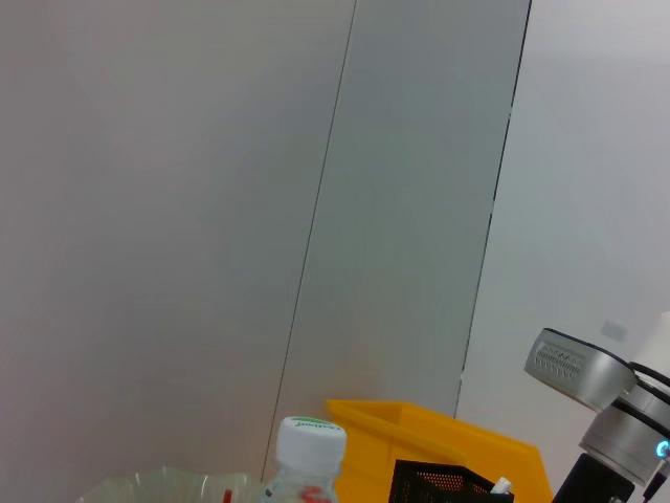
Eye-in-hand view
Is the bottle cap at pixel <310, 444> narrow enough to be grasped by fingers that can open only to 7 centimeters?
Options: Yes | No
Yes
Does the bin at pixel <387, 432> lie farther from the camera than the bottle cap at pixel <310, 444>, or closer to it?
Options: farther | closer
farther
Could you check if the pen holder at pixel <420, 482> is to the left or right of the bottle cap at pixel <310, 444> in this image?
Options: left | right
right
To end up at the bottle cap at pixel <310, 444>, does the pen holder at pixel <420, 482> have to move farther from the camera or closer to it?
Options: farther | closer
closer
